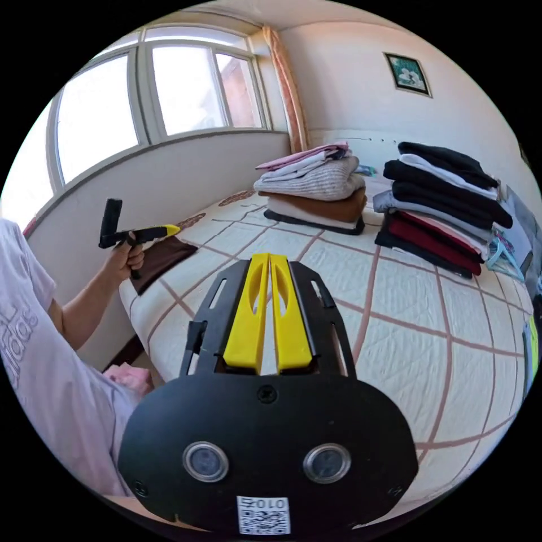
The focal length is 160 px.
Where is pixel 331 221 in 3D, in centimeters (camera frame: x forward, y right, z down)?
(46.5, 19.4, -18.2)

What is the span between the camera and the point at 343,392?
0.044 meters

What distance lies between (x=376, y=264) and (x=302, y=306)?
36.7cm

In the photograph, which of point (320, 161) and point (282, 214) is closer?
point (320, 161)

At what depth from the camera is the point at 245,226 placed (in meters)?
0.619

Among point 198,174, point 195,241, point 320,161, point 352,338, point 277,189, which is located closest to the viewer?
point 352,338

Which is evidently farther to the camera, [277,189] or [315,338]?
[277,189]

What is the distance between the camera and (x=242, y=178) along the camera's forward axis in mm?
1126

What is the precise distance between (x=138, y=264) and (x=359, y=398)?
17.42 inches

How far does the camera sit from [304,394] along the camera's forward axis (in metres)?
0.045

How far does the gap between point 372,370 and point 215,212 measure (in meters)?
0.964

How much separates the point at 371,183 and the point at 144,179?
5.088 feet

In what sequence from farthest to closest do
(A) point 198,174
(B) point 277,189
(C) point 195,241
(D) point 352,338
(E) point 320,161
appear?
(A) point 198,174 → (C) point 195,241 → (B) point 277,189 → (E) point 320,161 → (D) point 352,338

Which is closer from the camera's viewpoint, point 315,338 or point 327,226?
point 315,338

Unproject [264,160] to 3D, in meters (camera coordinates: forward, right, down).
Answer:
(1.233, -0.059, -1.093)

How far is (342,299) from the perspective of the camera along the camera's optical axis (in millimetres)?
291

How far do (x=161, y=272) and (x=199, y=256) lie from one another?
145mm

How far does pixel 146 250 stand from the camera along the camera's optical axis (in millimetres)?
628

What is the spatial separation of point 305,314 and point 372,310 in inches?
9.98

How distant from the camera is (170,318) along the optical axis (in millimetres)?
322

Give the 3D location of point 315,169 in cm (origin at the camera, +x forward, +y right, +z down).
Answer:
(39.6, 13.2, -32.1)

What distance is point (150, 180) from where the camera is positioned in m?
0.641

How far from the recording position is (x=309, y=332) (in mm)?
70
